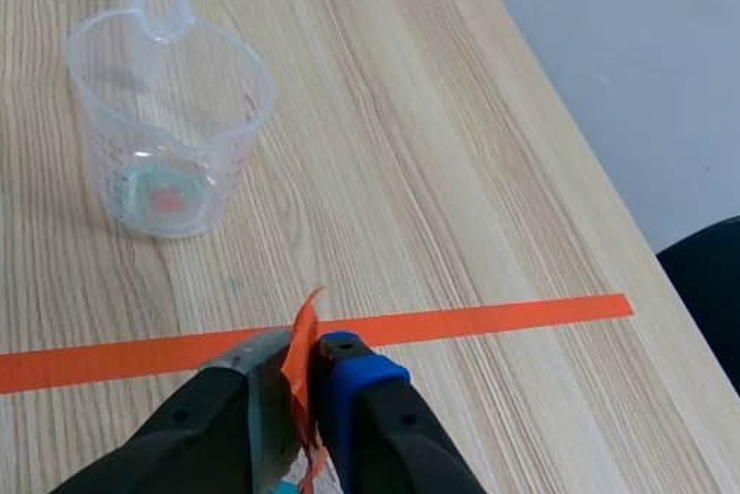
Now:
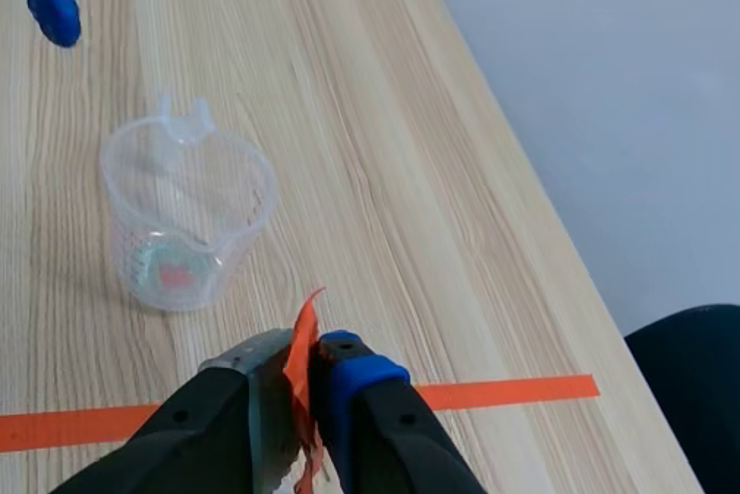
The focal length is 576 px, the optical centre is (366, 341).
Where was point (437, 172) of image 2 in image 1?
[445, 83]
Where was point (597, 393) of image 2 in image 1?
[630, 313]
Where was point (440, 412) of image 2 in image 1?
[464, 339]
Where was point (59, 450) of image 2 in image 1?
[48, 392]
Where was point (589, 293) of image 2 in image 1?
[616, 209]
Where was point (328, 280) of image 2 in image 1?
[336, 205]
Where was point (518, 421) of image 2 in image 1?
[548, 344]
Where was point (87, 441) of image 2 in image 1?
[79, 382]
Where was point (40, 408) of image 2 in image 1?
[23, 347]
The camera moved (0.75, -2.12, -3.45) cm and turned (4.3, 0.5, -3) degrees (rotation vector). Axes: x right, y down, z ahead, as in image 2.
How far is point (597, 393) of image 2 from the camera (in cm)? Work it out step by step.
In image 1: (630, 313)
Lens distortion: small
With the camera's turn undone = (630, 313) rotated by (-4.3, -0.5, 3) degrees = (624, 370)
Shift in x = 624 - 597 = 27 px
Pixels from centre = 624 - 366 = 258 px
Depth = (focal length * move right - pixels from centre * move ahead) / shift = (576 * 0.75 - 258 * (-3.45)) / 27 = (432 - (-890.1)) / 27 = 1322.1 / 27 = 49.0 cm
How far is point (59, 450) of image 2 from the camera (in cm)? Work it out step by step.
In image 1: (48, 392)
Lens distortion: small
With the camera's turn undone = (48, 392) rotated by (-4.3, -0.5, 3) degrees = (35, 419)
Shift in y = 419 - 450 = -31 px
Pixels from centre = 419 - 341 = 78 px
Depth = (focal length * move down - pixels from centre * move ahead) / shift = (576 * (-2.12) - 78 * (-3.45)) / (-31) = (-1221.12 - (-269.1)) / (-31) = -952.02 / (-31) = 30.7 cm
